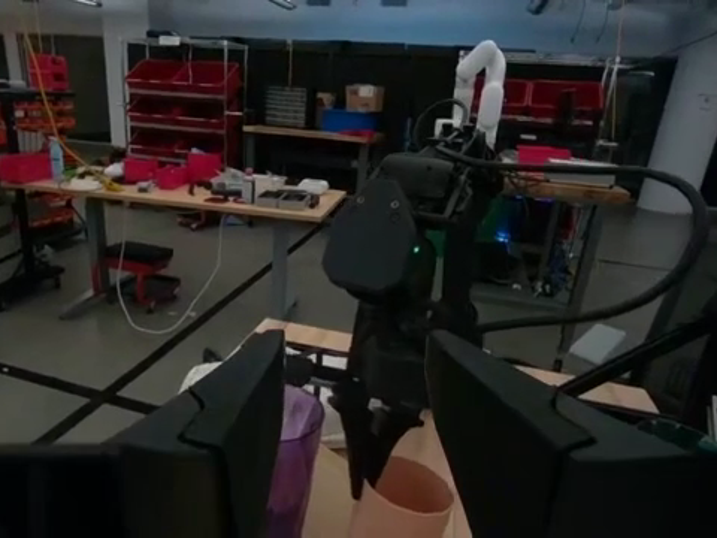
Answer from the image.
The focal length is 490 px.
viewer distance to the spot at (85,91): 532.2cm.
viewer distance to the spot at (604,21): 496.2cm.
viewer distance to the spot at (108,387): 229.6cm.
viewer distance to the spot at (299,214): 245.2cm.
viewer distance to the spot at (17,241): 306.5cm.
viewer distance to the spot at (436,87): 508.1cm.
